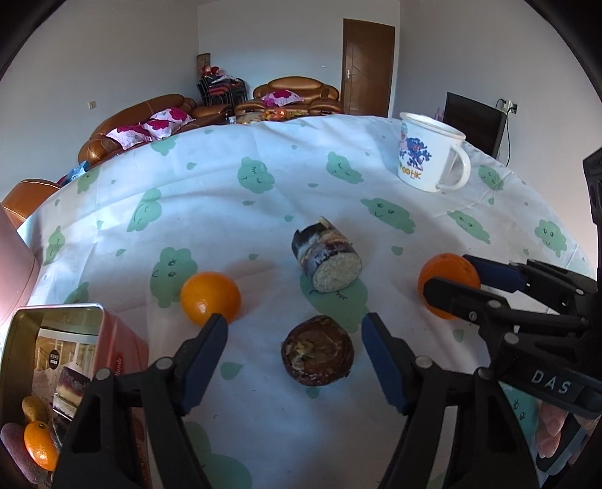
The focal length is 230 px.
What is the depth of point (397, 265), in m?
0.177
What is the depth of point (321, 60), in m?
2.752
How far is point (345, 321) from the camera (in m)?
0.144
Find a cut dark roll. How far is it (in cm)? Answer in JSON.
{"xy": [326, 254], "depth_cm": 14.1}
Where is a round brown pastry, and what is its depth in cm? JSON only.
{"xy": [317, 355], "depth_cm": 10.3}
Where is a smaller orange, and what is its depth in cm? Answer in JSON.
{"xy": [210, 297], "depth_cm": 12.5}
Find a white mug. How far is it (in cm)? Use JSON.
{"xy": [429, 154], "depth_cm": 23.5}
